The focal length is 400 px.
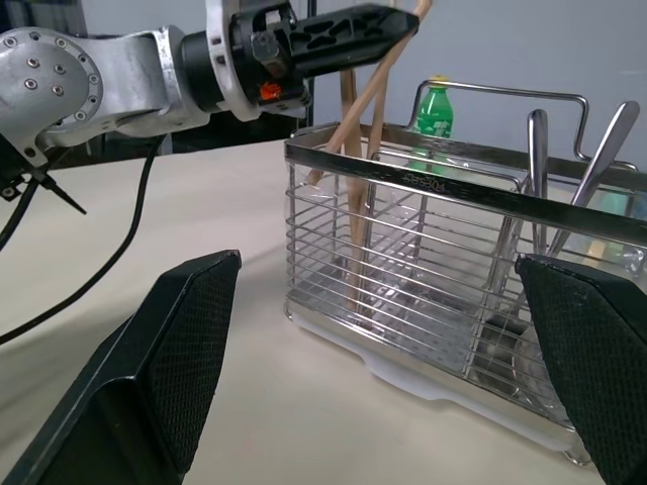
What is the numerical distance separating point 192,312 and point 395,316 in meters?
0.195

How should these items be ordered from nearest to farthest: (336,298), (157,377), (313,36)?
(157,377) → (313,36) → (336,298)

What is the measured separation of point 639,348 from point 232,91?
219 millimetres

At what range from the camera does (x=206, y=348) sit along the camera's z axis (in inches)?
3.02

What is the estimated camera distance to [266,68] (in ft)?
0.721

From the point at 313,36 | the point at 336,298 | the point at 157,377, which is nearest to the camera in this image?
the point at 157,377

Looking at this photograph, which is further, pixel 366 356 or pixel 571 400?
pixel 366 356

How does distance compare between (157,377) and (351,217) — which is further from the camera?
(351,217)

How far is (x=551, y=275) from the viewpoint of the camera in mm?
86

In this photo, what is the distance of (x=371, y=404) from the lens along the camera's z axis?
245mm

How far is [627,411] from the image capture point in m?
0.064

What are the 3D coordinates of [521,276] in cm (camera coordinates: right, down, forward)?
(5.1, 0.8, 9.9)

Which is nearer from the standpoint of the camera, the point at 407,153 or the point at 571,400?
the point at 571,400

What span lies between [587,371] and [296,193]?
23.3 centimetres

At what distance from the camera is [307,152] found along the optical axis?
21.0cm

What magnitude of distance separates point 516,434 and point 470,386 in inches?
1.38

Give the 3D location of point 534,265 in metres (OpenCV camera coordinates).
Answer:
(0.051, 0.005, 0.092)

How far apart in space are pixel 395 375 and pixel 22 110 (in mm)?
264

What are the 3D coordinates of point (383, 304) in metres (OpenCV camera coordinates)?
(0.041, 0.039, 0.252)

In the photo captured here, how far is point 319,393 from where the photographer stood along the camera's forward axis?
253mm

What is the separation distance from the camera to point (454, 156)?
25.0 centimetres

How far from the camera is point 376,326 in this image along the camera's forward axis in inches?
10.27
